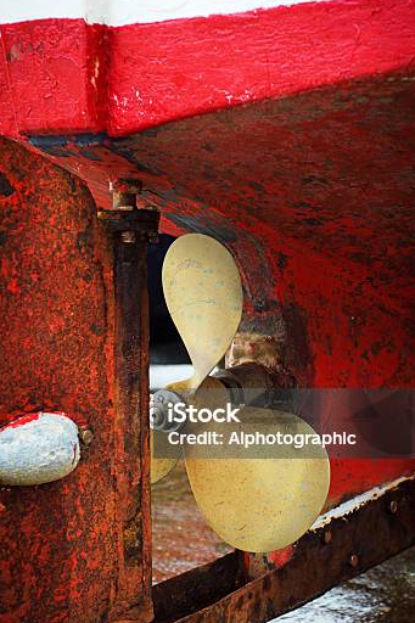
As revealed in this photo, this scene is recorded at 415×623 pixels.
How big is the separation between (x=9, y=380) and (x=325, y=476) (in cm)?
73

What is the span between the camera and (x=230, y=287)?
2007 millimetres

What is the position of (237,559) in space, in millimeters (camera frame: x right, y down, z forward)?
(75, 611, 2264)

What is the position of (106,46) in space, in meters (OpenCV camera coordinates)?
(-0.18, -0.47, 1.63)

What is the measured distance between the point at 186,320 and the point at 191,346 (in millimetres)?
60

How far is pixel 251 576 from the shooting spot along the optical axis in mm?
2200

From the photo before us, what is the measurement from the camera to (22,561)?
1655 millimetres

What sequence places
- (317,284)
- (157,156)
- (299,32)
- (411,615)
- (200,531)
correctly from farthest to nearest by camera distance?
(200,531) → (411,615) → (317,284) → (157,156) → (299,32)

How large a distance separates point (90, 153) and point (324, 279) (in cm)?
78

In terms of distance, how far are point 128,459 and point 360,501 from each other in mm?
781

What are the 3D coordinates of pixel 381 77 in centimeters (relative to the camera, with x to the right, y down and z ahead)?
(27, -37, 143)

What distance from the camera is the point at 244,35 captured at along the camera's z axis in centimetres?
153

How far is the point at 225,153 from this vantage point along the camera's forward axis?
1.79 metres

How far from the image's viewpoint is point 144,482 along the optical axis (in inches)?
73.8

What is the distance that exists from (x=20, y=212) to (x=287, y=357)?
79 centimetres

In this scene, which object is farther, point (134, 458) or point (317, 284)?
point (317, 284)

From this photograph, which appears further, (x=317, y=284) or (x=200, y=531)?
(x=200, y=531)

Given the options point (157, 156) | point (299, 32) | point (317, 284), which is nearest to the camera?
point (299, 32)

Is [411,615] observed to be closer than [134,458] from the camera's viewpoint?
No

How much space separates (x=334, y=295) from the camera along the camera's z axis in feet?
7.58

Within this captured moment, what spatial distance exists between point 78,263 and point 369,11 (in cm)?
72

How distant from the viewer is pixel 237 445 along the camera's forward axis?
202 cm

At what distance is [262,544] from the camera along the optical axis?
1.95 metres
